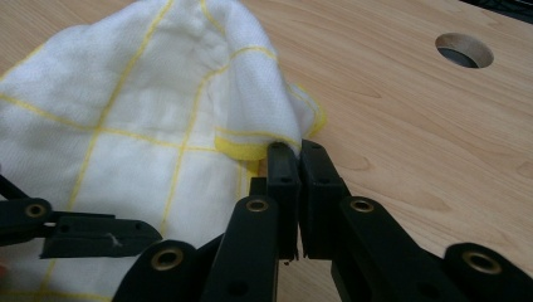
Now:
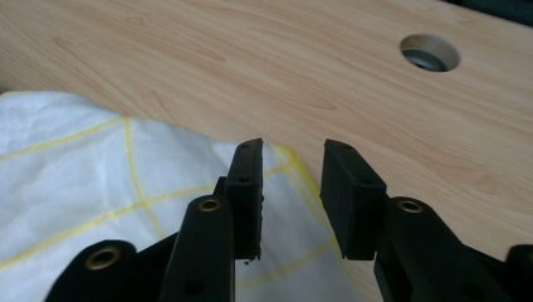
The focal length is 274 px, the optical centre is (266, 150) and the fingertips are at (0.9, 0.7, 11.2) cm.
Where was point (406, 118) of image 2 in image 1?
[447, 108]
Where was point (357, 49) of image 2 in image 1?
[396, 44]
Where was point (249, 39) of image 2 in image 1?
[294, 30]
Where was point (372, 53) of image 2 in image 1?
[411, 48]
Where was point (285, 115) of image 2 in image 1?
[334, 100]
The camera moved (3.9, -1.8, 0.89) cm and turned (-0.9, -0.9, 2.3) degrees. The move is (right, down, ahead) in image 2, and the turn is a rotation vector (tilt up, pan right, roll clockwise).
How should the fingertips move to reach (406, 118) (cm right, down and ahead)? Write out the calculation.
Same point in image 1: (447, 108)
Lens distortion: small
Without the rotation = (447, 108) rotated by (0.9, 0.9, -2.3) degrees = (452, 96)
Parallax in x = 452 - 406 = 46 px
Pixels from centre = 452 - 266 = 186 px
Depth = (focal length * move right - pixels from centre * move ahead) / parallax = (274 * 3.9 - 186 * 0.89) / 46 = (1068.6 - 165.54) / 46 = 903.06 / 46 = 19.6 cm
Right of the camera = (x - centre x) * depth / focal length = (406 - 266) * 19.6 / 274 = 10.0 cm
Down from the camera = (y - centre y) * depth / focal length = (118 - 150) * 19.6 / 274 = -2.3 cm
From the fingertips = (right, down, depth) - fingertips = (10.0, -2.3, 19.6) - (0.9, 0.7, 11.2) = (9.1, -3.0, 8.4) cm
If I closed now, would that point be between the fingertips? no
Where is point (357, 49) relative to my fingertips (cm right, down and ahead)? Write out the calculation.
Same point in image 1: (396, 44)
Lens distortion: small
Without the rotation = (396, 44) rotated by (0.9, 0.9, -2.3) degrees = (398, 33)
Parallax in x = 398 - 357 = 41 px
Pixels from centre = 398 - 266 = 132 px
Depth = (focal length * move right - pixels from centre * move ahead) / parallax = (274 * 3.9 - 132 * 0.89) / 41 = (1068.6 - 117.48) / 41 = 951.12 / 41 = 23.2 cm
Right of the camera = (x - centre x) * depth / focal length = (357 - 266) * 23.2 / 274 = 7.7 cm
Down from the camera = (y - centre y) * depth / focal length = (49 - 150) * 23.2 / 274 = -8.6 cm
From the fingertips = (right, down, depth) - fingertips = (7.7, -8.6, 23.2) - (0.9, 0.7, 11.2) = (6.8, -9.3, 12.0) cm
If I closed now, would that point be between the fingertips? no
